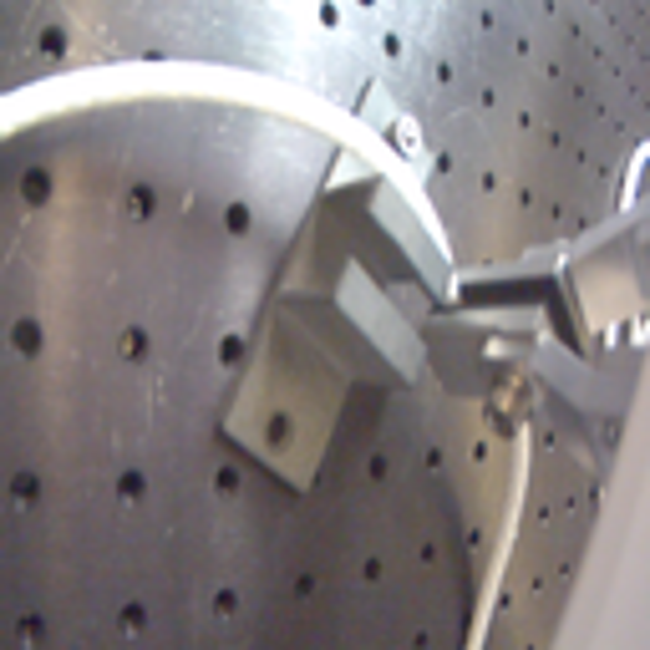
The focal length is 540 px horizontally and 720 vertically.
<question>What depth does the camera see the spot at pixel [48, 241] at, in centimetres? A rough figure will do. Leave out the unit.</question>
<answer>10</answer>
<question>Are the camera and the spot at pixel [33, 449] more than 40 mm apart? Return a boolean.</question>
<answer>True</answer>
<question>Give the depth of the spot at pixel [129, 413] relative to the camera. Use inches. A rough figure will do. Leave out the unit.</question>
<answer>4</answer>
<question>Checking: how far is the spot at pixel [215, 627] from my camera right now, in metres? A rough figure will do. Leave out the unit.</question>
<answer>0.13</answer>
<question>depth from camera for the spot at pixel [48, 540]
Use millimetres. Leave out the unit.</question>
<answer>101</answer>
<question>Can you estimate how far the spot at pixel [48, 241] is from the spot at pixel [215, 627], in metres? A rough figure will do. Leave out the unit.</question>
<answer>0.08</answer>
